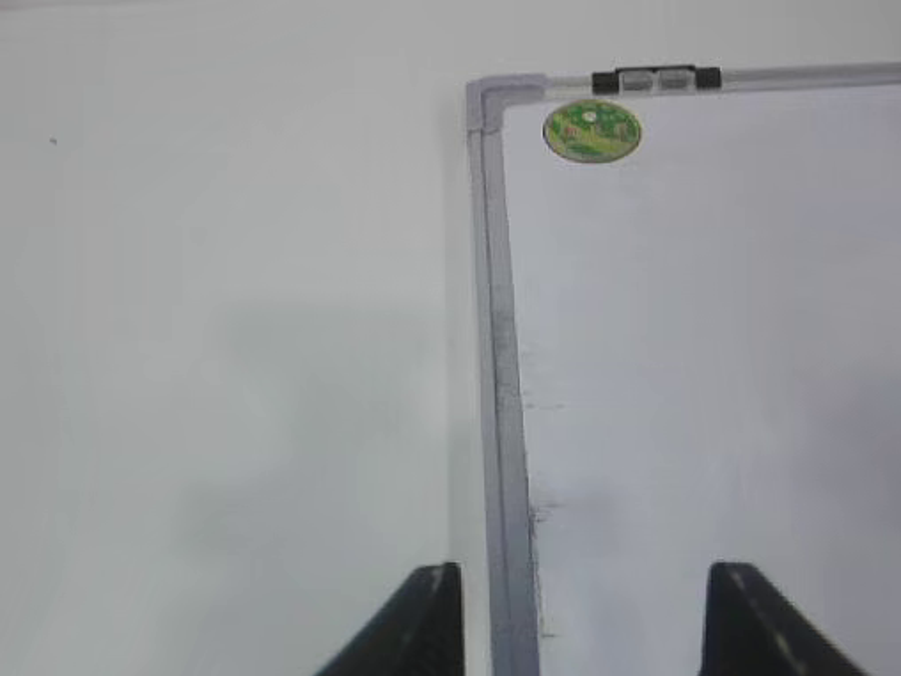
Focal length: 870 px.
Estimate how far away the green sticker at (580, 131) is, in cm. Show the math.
Real size ≈ 5.4 cm
Edges: (545, 131), (641, 131)
Apparent size = 641 - 545 = 96 px
Distance from the camera = focal length × real size / apparent size = 870 × 5.4 / 96 = 48.9 cm
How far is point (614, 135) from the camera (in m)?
0.49
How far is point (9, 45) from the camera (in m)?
0.54
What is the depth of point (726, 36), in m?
0.55
